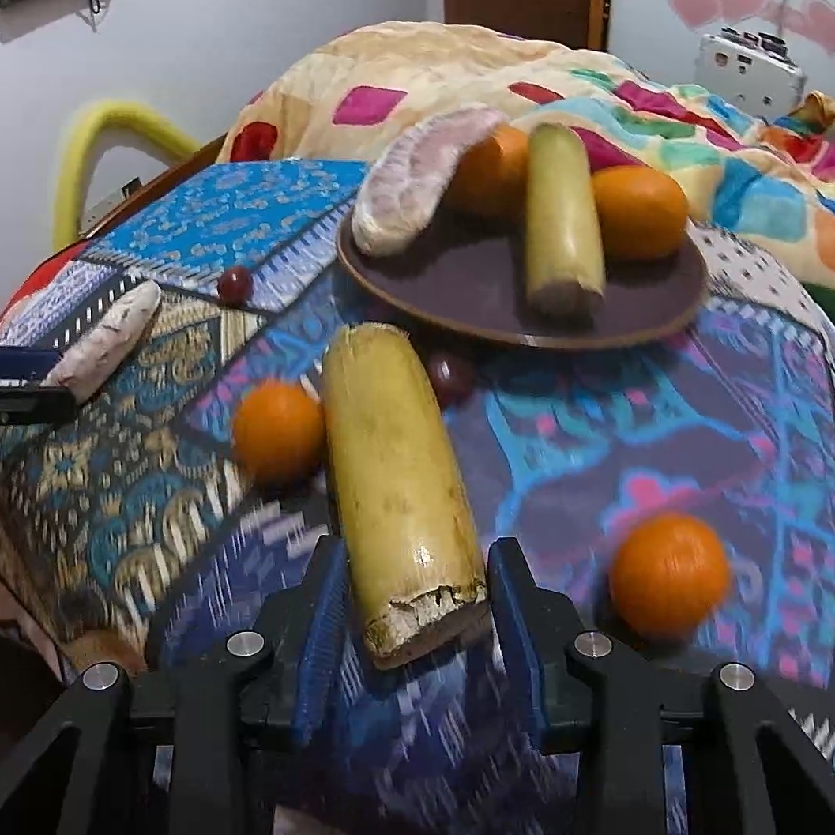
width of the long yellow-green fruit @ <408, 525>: 1.4 inches
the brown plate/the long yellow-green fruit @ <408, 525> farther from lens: The brown plate
